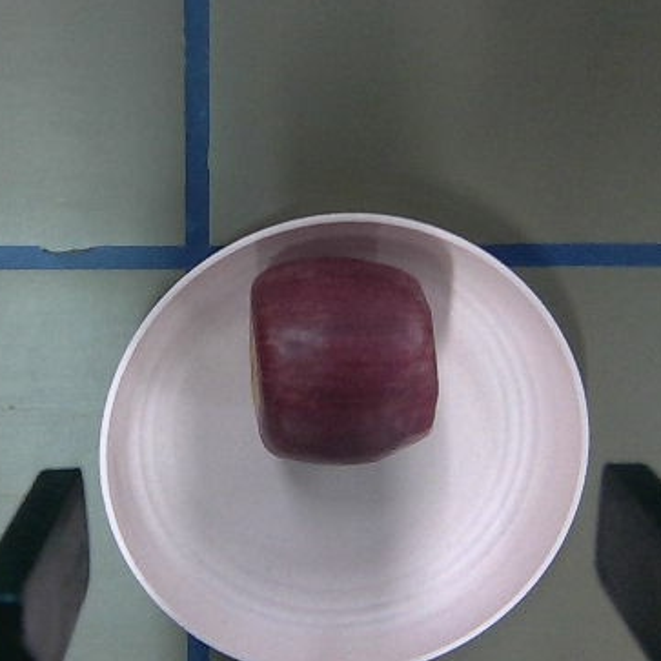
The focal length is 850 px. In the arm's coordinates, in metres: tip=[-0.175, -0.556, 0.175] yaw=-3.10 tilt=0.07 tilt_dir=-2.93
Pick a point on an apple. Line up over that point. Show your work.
Apple: pixel (343, 326)
Spot straight below the gripper: (292, 320)
Error right in the image ≈ 0.017 m
Error up in the image ≈ -0.003 m
Image right, in the arm's axes = (cos(yaw), sin(yaw)) = (cos(-3.10), sin(-3.10)) = (-0.999, -0.042)
Image up, in the arm's axes = (-sin(yaw), cos(yaw)) = (0.042, -0.999)
Move = error right × image right + error up × image up = 0.017 × (-0.999, -0.042) + (-0.003) × (0.042, -0.999) = (-0.017, 0.002) m
Target = tip + move = (-0.175, -0.556) + (-0.017, 0.002) = (-0.192, -0.554) m
Distance to move = √((-0.017)² + 0.002²) = 0.017 m
Lined up already (within 0.02 m)? 0.017 < 0.02, so yes
